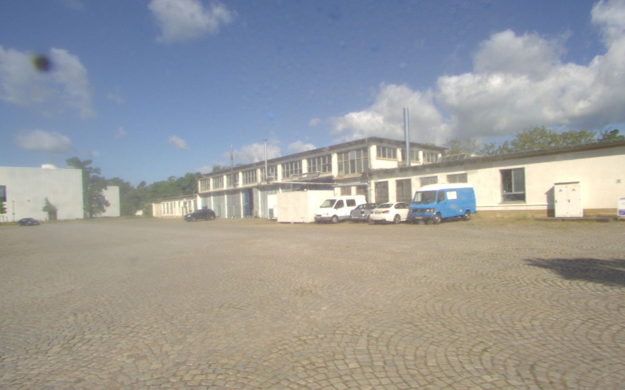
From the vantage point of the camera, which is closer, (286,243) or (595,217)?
(286,243)

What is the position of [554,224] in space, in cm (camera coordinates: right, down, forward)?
(1270, 149, 1869)

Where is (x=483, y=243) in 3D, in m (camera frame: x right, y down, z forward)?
(5.80, 1.60, 12.06)

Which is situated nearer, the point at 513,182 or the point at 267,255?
the point at 267,255

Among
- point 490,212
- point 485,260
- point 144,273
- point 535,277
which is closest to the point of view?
point 535,277

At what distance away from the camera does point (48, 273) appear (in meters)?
8.73

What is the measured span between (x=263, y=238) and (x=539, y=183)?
18.3 metres

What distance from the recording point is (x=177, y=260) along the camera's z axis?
1022cm

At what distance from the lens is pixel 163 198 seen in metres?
78.0

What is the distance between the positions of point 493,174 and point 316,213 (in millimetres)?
13124

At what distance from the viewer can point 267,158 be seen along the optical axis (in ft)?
151

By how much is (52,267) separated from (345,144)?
29.0 metres

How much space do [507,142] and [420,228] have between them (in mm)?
61920

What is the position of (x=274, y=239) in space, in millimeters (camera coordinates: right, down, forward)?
(-1657, 1862, 15392)

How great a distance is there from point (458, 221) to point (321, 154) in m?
18.9

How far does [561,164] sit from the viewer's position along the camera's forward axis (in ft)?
72.0

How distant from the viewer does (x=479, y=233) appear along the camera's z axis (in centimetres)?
1523

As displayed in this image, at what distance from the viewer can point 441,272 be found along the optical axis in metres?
7.60

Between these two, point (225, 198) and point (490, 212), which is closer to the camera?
point (490, 212)

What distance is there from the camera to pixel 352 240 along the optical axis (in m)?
13.8

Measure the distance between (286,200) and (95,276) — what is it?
2411 centimetres

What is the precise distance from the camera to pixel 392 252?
10.3 meters

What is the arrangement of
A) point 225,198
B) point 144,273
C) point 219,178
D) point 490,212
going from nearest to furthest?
point 144,273
point 490,212
point 225,198
point 219,178
